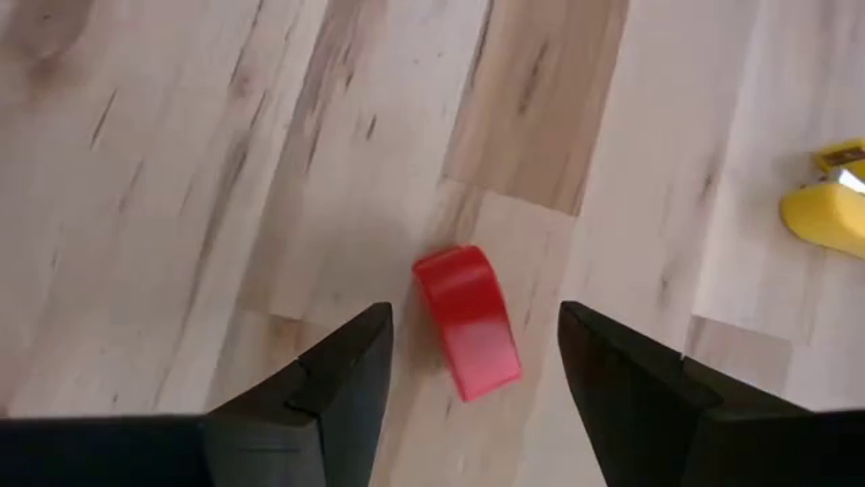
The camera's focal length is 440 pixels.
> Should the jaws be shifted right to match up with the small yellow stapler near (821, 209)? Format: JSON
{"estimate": true}
